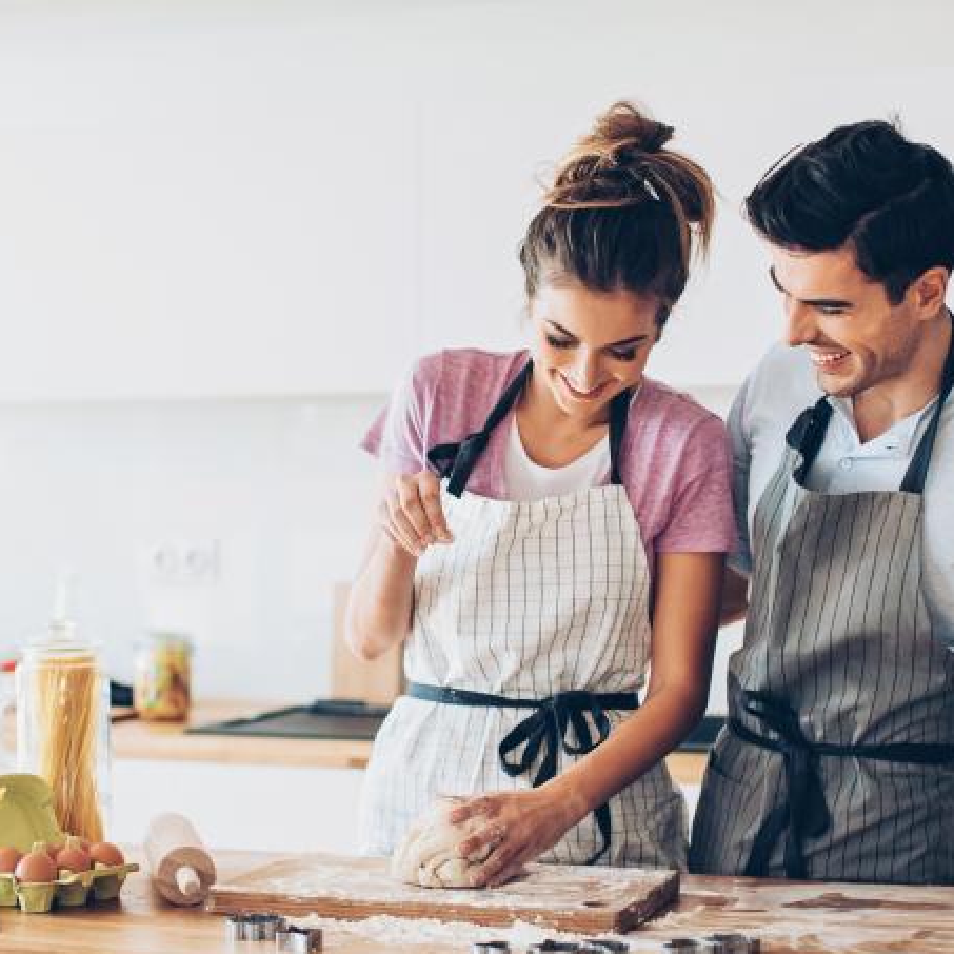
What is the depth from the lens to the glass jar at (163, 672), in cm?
371.5
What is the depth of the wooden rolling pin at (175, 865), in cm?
185.9
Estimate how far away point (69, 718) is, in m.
1.984
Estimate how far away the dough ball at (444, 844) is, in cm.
183.4
